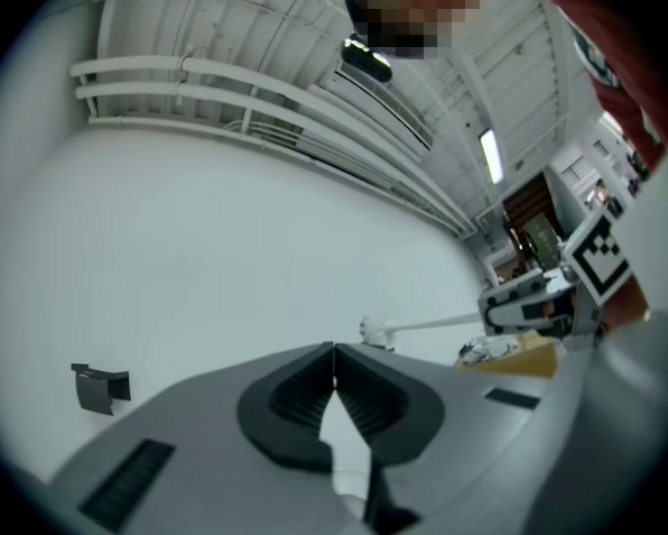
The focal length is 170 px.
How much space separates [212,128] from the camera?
74.7 centimetres

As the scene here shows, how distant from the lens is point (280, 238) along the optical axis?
0.797m

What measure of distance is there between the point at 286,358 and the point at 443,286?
199.9 cm

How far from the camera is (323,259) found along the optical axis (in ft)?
2.944

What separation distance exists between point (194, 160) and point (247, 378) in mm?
1094

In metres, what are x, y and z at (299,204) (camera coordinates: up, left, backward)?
(0.372, 0.201, -0.954)

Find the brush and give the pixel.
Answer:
(377, 331)

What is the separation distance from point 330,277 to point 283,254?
0.268 m

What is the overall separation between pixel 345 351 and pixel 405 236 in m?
1.659

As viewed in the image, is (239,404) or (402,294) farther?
(402,294)

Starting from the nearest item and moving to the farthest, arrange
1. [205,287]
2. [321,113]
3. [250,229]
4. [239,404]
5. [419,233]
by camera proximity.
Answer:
[239,404]
[205,287]
[250,229]
[321,113]
[419,233]

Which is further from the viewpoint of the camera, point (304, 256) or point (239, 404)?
point (304, 256)

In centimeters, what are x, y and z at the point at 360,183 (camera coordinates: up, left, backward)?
(78.8, -24.9, -148.1)

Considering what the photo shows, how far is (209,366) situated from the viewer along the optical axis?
441 mm

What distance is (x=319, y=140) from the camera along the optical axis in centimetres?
123.8

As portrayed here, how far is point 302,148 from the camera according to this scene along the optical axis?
1.225 m

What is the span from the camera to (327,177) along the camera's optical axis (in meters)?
1.230

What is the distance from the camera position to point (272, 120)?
3.217 feet
